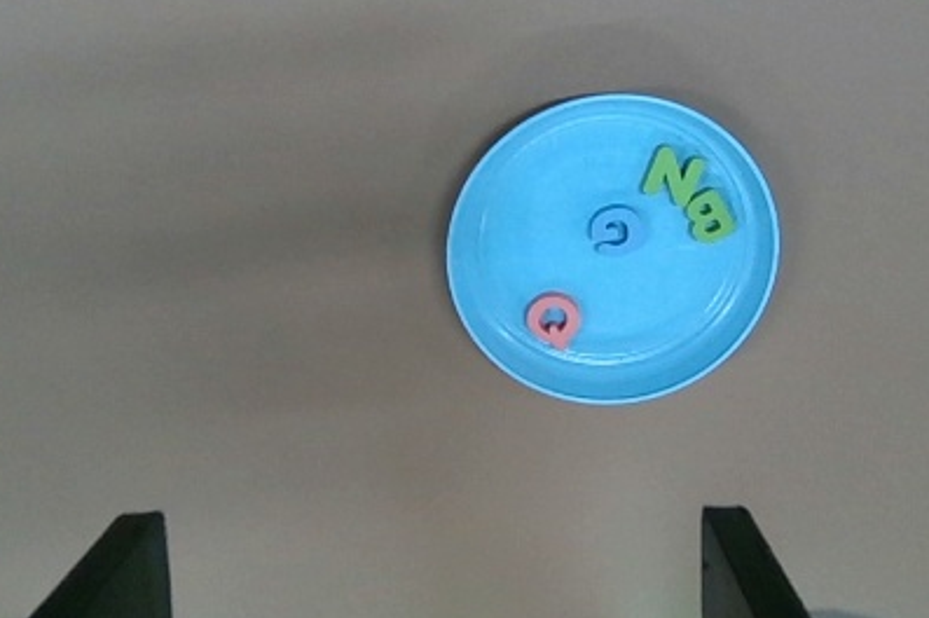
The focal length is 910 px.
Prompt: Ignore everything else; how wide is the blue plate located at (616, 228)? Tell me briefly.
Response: Approximately 7.8 inches.

